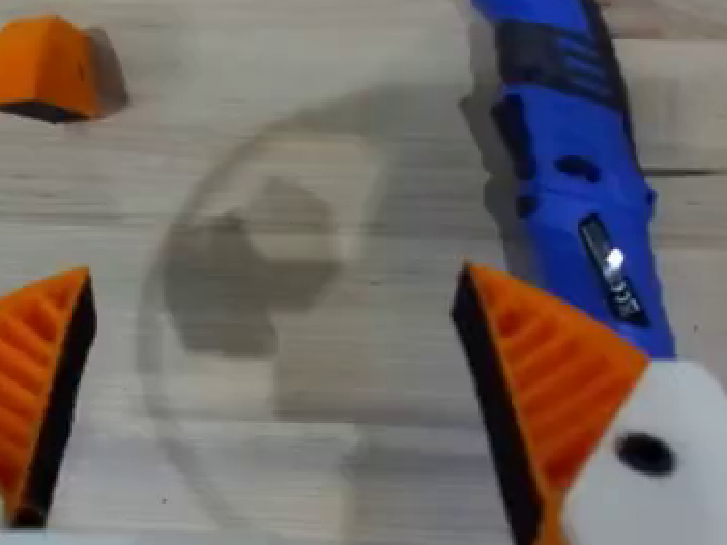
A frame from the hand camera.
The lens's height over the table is 34.8cm.
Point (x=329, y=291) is 0.0cm above the table.
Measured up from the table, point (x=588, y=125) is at 3.8cm.
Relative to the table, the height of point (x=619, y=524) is 26.4cm.
